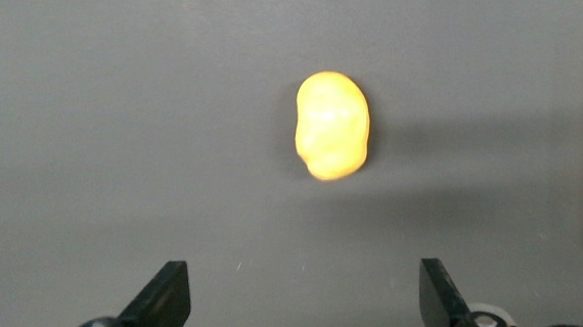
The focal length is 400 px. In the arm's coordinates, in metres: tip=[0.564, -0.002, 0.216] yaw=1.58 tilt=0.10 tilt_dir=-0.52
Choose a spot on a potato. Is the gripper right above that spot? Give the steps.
Potato: pixel (332, 125)
Spot straight below the gripper: (329, 171)
Error right in the image ≈ 0.003 m
Error up in the image ≈ 0.041 m
Image right, in the arm's axes = (cos(yaw), sin(yaw)) = (cos(1.58), sin(1.58)) = (-0.009, 1.000)
Image up, in the arm's axes = (-sin(yaw), cos(yaw)) = (-1.000, -0.009)
Move = error right × image right + error up × image up = 0.003 × (-0.009, 1.000) + 0.041 × (-1.000, -0.009) = (-0.041, 0.003) m
Target = tip + move = (0.564, -0.002) + (-0.041, 0.003) = (0.523, 0.001) m
Distance to move = √((-0.041)² + 0.003²) = 0.041 m
Lined up (within 0.02 m)? 0.041 ≥ 0.02, so no
